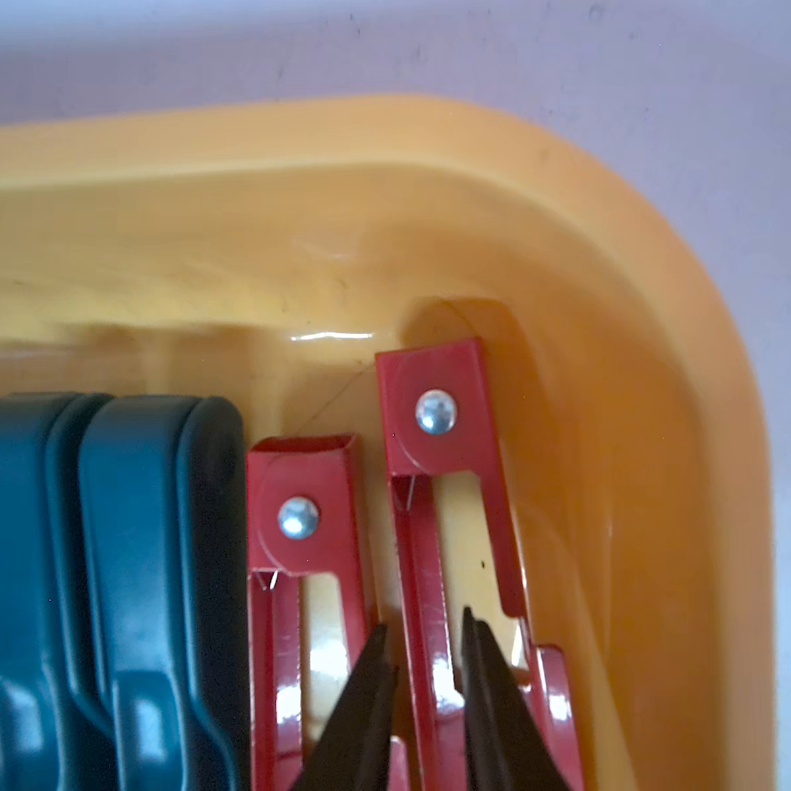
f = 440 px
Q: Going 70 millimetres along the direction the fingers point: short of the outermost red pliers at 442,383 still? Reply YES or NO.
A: NO
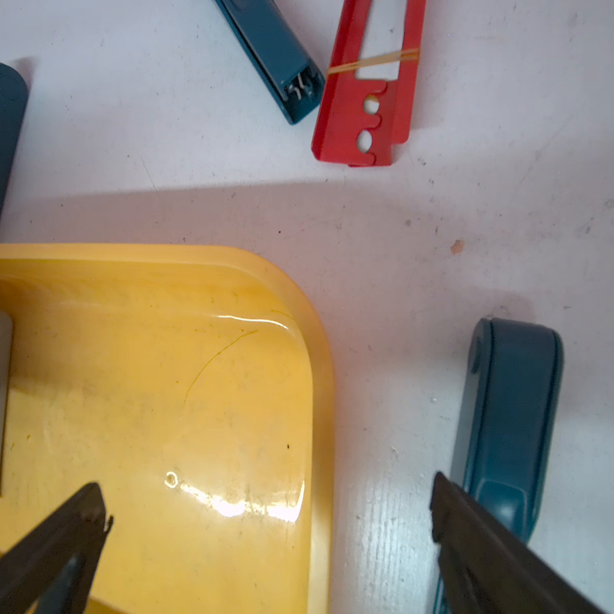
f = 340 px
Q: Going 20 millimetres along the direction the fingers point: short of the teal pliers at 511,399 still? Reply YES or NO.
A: YES
